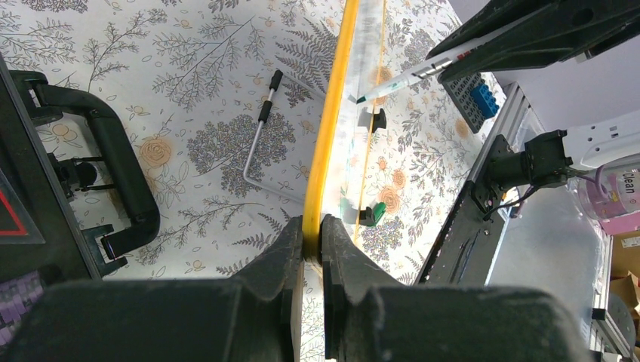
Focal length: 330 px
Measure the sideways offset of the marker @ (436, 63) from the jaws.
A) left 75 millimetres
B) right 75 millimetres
B) right 75 millimetres
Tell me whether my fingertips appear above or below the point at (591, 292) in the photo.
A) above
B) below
A) above
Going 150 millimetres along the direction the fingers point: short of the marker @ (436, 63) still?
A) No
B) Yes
A) No
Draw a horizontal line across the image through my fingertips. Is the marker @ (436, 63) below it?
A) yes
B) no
B) no
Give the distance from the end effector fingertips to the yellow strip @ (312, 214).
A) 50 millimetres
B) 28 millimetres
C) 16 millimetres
B) 28 millimetres
